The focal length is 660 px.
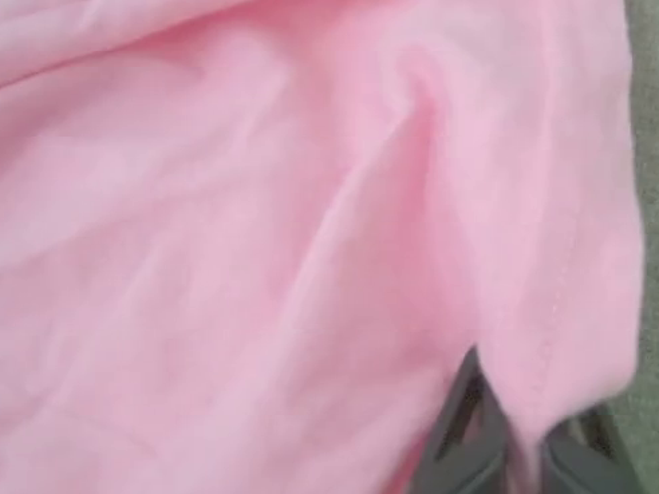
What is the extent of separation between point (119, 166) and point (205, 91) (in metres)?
0.023

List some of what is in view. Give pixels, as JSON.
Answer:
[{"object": "stitched hem", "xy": [596, 130]}]

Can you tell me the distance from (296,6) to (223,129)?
0.112 feet

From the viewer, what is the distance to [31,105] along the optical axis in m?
0.162

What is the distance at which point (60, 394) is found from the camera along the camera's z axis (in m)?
0.137

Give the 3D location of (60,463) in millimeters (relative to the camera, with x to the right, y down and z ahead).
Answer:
(-46, 39, 132)

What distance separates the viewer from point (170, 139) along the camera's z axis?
0.151 m

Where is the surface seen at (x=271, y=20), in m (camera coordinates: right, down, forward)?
(-0.012, -0.050, 0.157)

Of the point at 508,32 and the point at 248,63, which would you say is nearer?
the point at 508,32

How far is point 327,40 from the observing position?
0.152 m

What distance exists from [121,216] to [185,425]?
0.150 ft

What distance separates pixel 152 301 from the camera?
138 millimetres

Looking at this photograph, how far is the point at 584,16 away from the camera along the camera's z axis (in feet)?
0.427

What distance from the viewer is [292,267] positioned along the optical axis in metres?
0.128

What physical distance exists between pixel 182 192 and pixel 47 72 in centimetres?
4.5

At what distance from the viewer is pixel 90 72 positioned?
16.2cm
